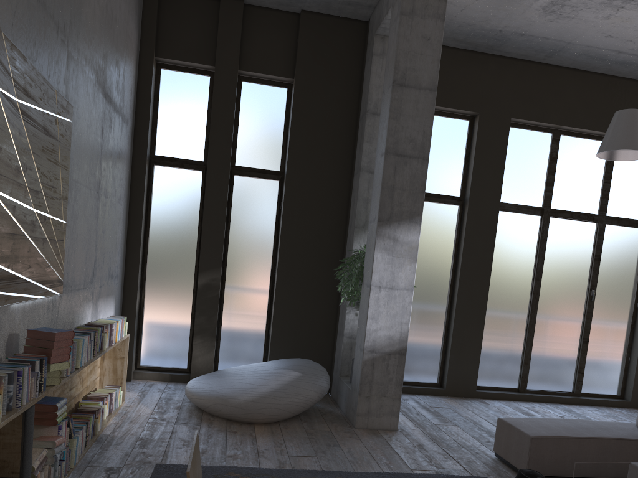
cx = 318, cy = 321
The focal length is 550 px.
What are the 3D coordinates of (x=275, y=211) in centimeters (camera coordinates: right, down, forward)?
(-62, -155, 774)

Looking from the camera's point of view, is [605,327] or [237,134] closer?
[237,134]

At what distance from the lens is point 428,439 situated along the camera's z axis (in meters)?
6.05

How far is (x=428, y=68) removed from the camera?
5860 millimetres

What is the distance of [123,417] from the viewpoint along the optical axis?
18.8 feet

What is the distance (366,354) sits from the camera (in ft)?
20.0

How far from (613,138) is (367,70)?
3.41 m

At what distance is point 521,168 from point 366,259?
3746 mm

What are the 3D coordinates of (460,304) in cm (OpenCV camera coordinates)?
(215, -26, 832)

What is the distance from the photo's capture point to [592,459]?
5.10 meters

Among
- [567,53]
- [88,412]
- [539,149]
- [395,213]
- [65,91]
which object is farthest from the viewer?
[539,149]

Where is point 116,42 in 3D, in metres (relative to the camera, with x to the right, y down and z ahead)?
(-2.12, -2.93, 5.73)

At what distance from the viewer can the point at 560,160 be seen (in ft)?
28.0

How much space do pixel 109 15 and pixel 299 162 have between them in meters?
2.86

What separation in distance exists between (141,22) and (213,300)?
3.63 metres

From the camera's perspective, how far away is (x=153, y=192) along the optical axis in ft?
24.5

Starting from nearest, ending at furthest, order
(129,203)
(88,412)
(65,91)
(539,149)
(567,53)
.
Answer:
(65,91)
(88,412)
(129,203)
(567,53)
(539,149)

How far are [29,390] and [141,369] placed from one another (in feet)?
15.0

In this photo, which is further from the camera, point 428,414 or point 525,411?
point 525,411

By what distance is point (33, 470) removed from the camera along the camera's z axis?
342 centimetres

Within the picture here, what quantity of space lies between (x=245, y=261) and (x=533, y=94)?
16.3 ft

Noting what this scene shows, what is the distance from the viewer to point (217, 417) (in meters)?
6.03

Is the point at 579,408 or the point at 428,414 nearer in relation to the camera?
the point at 428,414
